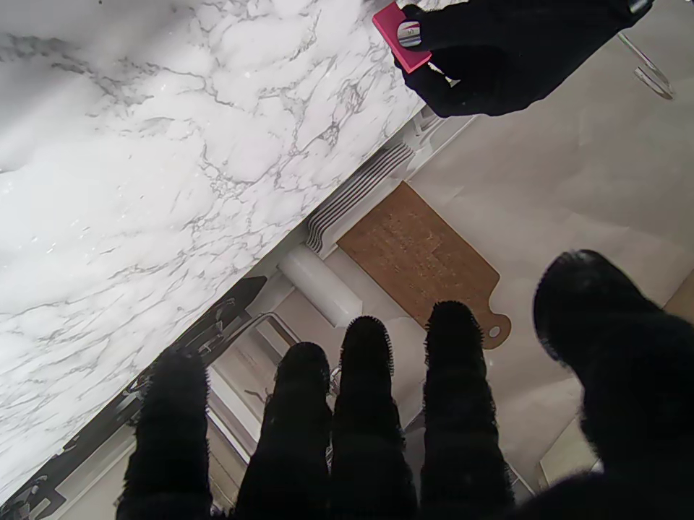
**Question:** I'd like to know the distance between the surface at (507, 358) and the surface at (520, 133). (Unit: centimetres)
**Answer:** 40.3 cm

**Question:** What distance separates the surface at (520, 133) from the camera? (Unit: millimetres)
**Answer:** 705 mm

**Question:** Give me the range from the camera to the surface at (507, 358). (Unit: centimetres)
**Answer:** 65.4 cm

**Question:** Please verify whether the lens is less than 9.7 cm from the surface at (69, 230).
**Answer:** no

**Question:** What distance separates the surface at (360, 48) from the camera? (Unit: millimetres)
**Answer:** 327 mm

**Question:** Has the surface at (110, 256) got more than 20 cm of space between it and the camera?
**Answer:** yes

